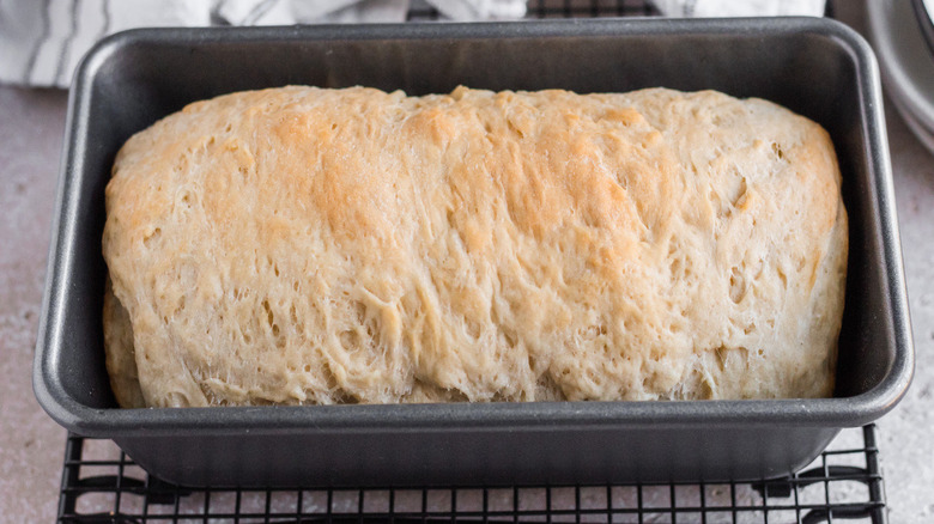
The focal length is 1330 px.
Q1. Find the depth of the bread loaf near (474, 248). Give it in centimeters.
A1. 37.8 cm

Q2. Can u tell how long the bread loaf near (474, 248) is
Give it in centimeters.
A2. 21.0 cm

